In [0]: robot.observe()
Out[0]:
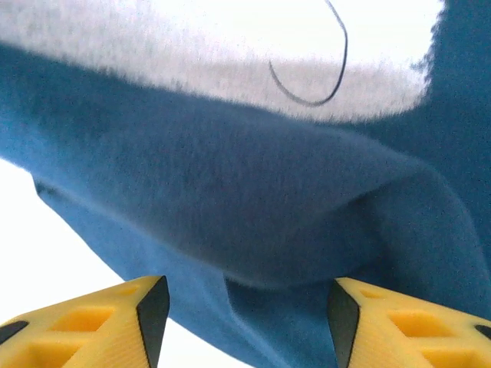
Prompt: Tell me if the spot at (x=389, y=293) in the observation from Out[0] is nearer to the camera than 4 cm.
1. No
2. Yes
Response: 1

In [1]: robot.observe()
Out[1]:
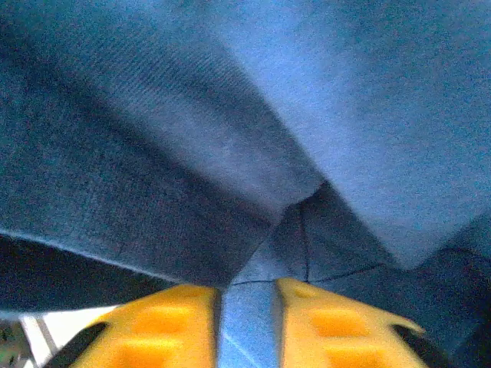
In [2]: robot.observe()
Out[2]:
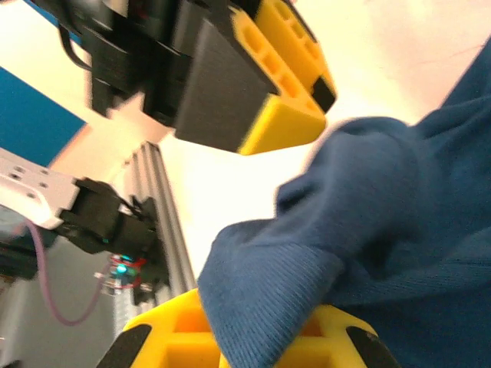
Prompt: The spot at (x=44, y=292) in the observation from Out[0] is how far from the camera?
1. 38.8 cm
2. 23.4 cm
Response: 2

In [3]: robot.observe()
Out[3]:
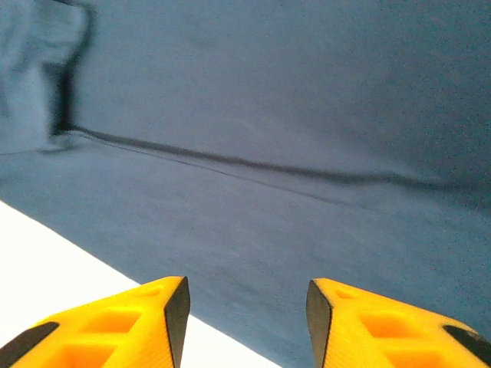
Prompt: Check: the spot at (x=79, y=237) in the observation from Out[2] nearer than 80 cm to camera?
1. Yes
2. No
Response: 1

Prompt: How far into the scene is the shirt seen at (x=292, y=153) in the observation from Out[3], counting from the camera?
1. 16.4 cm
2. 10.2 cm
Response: 1

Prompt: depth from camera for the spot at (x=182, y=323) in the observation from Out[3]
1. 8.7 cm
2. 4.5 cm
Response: 1

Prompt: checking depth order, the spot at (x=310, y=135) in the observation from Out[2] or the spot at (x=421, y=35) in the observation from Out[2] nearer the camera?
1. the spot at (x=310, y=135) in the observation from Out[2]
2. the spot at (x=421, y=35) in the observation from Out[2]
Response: 1

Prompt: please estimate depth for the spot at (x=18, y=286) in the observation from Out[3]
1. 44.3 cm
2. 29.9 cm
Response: 2

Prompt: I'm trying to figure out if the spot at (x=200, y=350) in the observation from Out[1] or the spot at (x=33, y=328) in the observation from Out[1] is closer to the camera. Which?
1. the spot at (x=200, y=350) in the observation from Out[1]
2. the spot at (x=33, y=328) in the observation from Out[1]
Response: 1

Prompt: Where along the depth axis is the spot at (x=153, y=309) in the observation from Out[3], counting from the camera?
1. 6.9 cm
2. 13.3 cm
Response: 1

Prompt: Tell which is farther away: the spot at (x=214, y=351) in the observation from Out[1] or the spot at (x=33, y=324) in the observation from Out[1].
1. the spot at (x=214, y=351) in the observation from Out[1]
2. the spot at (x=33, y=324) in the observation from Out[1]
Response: 2

